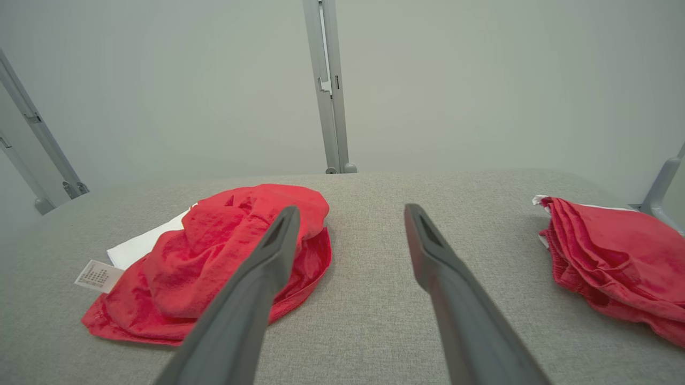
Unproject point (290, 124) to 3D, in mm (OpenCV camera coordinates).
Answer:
(-152, -198, 775)

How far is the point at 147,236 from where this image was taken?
1.214ft

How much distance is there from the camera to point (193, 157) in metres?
0.865

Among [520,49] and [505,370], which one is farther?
[520,49]

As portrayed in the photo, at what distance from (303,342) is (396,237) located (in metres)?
0.160

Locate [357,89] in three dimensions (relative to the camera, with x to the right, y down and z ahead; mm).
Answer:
(41, -281, 719)

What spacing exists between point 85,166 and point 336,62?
38.57 inches

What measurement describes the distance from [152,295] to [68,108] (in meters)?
0.995

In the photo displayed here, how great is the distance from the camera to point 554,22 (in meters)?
0.589

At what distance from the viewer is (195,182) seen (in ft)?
1.760

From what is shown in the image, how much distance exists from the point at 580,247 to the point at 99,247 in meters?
0.579

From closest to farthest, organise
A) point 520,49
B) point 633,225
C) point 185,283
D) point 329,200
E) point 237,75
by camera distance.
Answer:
point 185,283 → point 633,225 → point 329,200 → point 520,49 → point 237,75

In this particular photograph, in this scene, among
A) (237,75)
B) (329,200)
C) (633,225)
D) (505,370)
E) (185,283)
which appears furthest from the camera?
(237,75)

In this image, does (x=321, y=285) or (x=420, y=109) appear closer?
(x=321, y=285)

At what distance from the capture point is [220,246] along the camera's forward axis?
0.806ft

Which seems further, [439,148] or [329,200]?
[439,148]

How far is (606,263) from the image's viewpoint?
20.8 cm

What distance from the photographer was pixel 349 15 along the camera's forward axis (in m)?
0.633

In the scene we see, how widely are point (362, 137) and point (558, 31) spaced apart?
0.533 m

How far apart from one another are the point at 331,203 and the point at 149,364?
273mm

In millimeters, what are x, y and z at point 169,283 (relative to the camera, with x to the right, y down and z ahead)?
(-156, 83, 235)

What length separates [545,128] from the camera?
71.2 centimetres

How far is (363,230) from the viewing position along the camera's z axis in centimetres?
34.3
